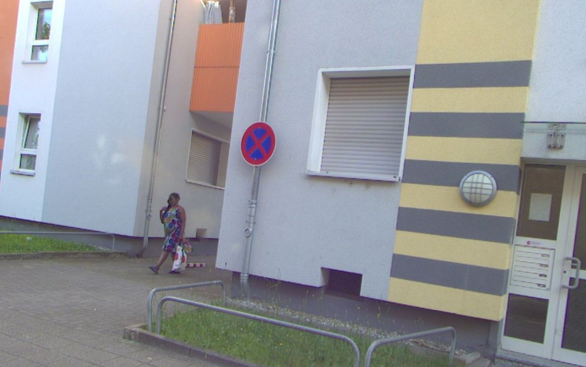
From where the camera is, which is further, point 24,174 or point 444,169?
point 24,174

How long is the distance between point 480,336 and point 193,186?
9319 millimetres

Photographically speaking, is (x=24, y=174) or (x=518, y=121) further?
(x=24, y=174)

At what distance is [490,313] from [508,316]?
454 mm

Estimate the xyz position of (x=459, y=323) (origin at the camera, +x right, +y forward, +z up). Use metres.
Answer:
(1.94, 6.07, -1.57)

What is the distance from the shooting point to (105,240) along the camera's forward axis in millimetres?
12096

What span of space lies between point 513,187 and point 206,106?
882cm

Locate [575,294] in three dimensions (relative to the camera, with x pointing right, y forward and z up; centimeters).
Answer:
(309, 581, -118)

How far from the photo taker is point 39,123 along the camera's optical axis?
13640mm

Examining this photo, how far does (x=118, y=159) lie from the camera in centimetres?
1197

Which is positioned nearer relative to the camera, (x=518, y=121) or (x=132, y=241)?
(x=518, y=121)

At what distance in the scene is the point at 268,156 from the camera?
707 cm

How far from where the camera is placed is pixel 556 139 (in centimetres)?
569

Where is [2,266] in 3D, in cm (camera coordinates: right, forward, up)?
(-507, 869, -139)

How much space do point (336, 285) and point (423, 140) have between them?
84.3 inches

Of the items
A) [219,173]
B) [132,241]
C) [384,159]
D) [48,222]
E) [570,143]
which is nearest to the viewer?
[570,143]

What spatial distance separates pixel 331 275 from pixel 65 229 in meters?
8.39

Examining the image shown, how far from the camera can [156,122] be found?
12.1m

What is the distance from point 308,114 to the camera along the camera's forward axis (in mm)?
7072

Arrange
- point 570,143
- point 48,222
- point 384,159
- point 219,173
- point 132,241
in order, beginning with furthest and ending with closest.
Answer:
1. point 219,173
2. point 48,222
3. point 132,241
4. point 384,159
5. point 570,143

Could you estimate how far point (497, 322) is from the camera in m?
5.75

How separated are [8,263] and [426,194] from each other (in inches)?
289

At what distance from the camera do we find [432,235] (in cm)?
616
